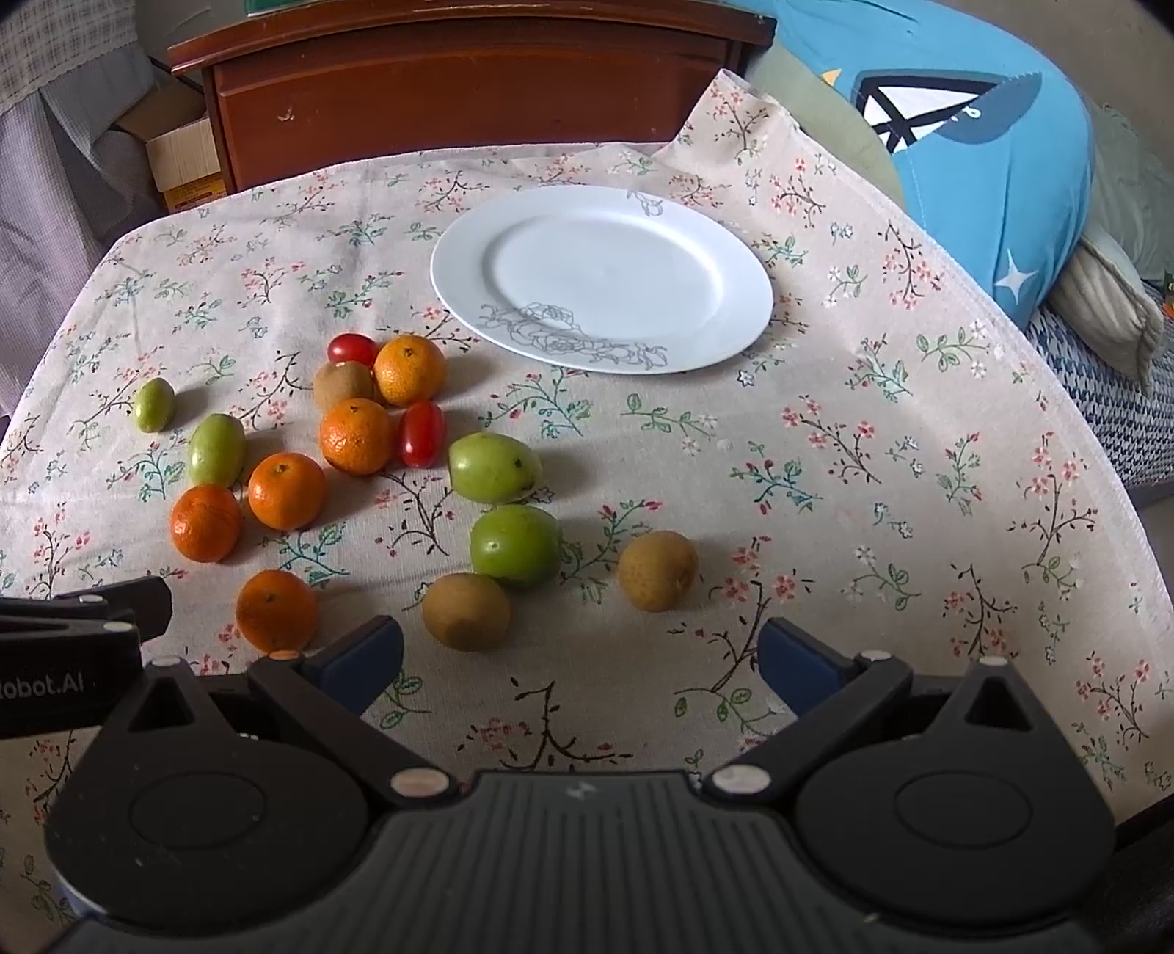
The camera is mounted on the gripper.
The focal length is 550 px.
To crop this photo so the brown fruit near (658, 564) is cut out but the kiwi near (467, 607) stays in, which side should be trimmed: right or left? -> right
A mislabeled point sits on the brown fruit near (658, 564) although it was supposed to mark the kiwi. Is the mistake an offset to the right or left? -> right
